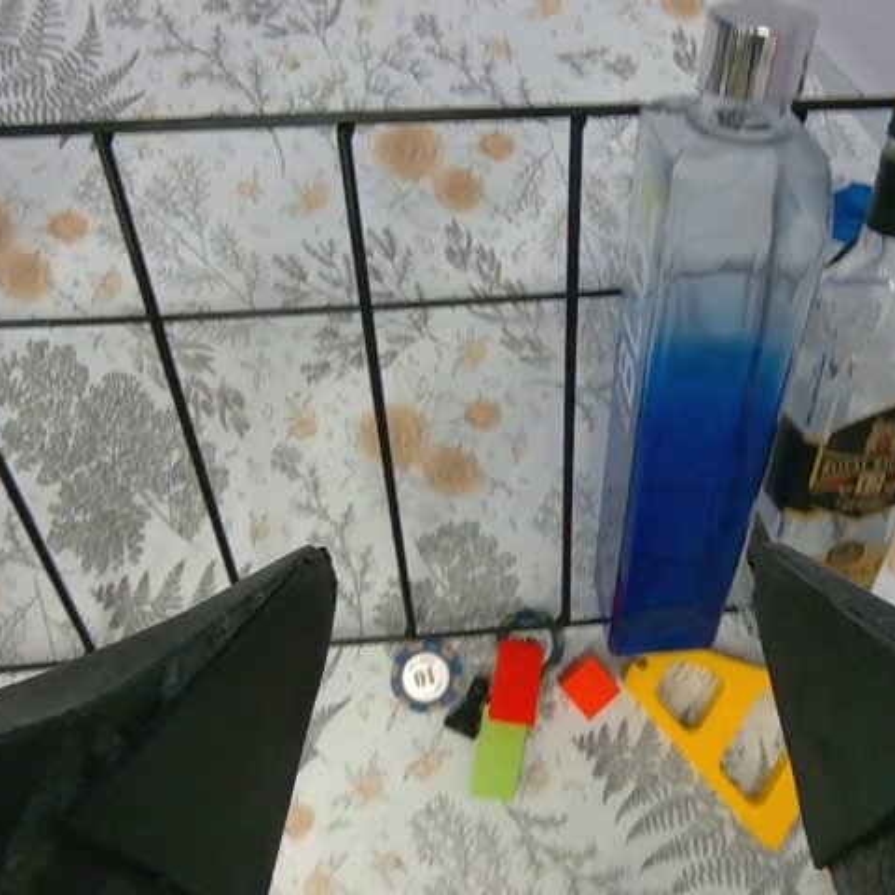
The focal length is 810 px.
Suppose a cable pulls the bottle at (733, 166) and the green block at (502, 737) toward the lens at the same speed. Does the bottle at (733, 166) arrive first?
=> Yes
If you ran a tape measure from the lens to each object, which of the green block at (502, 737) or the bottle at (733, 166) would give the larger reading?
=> The green block
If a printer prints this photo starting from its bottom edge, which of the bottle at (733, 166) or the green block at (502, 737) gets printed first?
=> The green block
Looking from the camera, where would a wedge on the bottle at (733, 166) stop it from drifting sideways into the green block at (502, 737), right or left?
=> Left
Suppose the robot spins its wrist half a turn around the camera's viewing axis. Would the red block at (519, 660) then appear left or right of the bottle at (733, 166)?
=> Right
